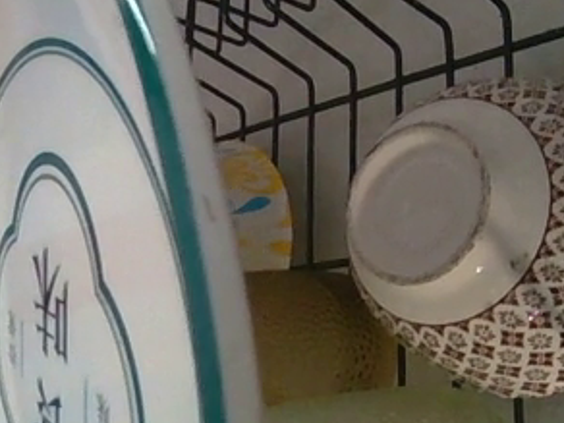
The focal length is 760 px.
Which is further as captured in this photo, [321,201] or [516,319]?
[321,201]

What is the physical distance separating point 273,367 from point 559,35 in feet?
0.54

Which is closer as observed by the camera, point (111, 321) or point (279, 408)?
point (111, 321)

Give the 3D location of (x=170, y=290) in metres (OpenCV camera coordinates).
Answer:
(-0.016, 0.011, 0.105)

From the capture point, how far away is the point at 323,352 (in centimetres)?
29.1

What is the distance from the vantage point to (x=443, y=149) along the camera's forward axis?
245 millimetres

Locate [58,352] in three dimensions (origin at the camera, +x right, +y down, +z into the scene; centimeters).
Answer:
(-4.4, 2.8, 14.6)

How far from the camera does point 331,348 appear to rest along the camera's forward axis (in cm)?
29.4

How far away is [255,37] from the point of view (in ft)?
1.40

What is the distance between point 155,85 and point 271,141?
1.097 feet

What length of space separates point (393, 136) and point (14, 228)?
13.9 centimetres

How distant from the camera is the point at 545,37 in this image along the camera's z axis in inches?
11.97

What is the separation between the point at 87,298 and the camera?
131mm

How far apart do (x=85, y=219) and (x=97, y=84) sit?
0.079 ft

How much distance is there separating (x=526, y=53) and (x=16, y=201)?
0.742 ft

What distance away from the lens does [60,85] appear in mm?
133

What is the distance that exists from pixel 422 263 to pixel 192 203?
0.609 ft

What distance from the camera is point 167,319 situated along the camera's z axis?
107 millimetres

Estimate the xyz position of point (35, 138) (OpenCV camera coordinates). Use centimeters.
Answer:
(-4.9, -1.5, 14.7)

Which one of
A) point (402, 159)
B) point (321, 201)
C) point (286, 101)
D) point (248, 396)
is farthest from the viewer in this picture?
point (286, 101)

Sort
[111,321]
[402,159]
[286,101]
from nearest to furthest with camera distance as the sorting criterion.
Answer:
[111,321], [402,159], [286,101]

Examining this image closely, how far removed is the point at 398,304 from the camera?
25.4cm

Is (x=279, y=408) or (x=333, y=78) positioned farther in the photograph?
(x=333, y=78)
